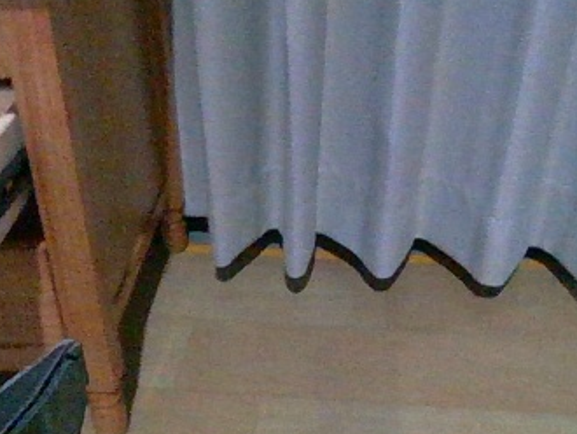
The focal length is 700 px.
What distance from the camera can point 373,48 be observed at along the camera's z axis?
0.816m

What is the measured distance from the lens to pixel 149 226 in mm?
790

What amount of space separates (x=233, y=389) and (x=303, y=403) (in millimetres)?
84

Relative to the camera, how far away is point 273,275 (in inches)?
39.82

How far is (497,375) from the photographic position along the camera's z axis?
2.769 ft

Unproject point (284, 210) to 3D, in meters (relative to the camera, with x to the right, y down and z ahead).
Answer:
(-0.005, -0.009, 0.969)

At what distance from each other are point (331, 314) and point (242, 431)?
229mm

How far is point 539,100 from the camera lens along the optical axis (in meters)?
0.792

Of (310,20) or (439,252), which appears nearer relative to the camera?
(310,20)

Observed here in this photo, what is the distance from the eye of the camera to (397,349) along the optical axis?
2.888 feet

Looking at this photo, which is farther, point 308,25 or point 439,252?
point 439,252

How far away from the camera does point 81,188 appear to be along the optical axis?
1.822ft

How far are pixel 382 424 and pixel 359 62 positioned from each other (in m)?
0.419

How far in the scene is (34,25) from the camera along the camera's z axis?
484mm

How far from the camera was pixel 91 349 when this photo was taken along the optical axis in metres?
0.633

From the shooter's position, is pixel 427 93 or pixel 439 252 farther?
pixel 439 252

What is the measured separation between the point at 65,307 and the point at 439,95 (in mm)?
491

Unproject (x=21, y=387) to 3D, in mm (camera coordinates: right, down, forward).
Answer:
(-33, 21, 88)

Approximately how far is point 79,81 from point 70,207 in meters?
0.099

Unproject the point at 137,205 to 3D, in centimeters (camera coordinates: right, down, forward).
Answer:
(-15.7, -1.2, 73.0)

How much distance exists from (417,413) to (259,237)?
13.74 inches
